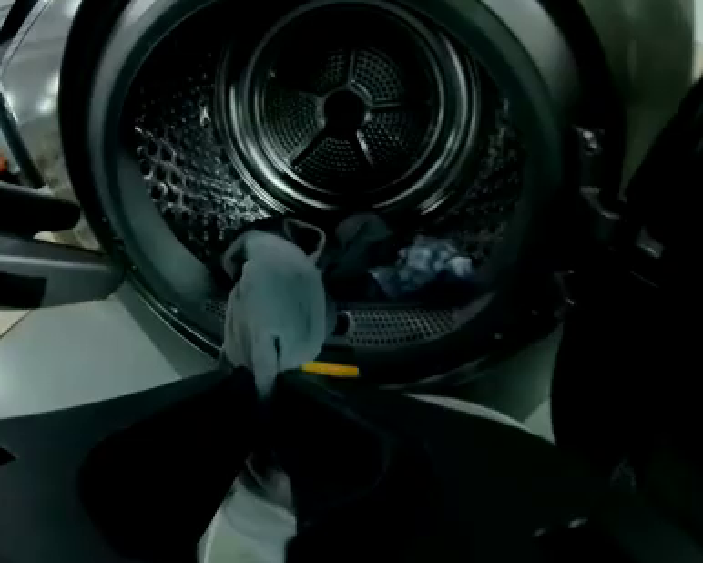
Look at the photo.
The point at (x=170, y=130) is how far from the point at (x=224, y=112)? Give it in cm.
17.4 cm.
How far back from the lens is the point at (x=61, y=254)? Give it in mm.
88 mm.
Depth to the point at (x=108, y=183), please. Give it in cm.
18.5 cm.
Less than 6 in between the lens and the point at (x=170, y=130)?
No.
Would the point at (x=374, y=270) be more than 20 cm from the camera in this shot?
Yes.
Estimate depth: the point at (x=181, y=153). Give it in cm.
42.8 cm.
